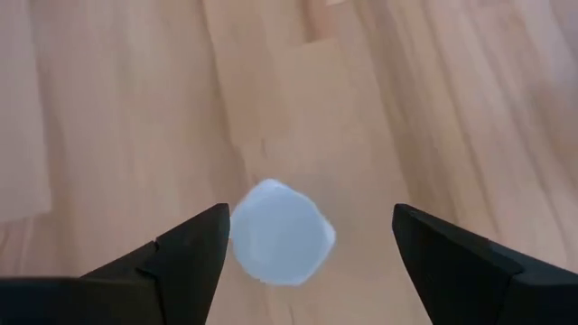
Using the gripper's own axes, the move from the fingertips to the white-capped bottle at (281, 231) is 1.3cm left, 1.7cm down and 1.4cm forward.
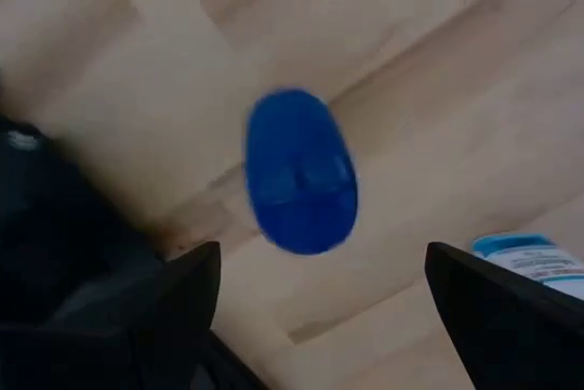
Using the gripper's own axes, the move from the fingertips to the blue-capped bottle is 12.5cm right, 4.2cm down and 6.7cm forward.
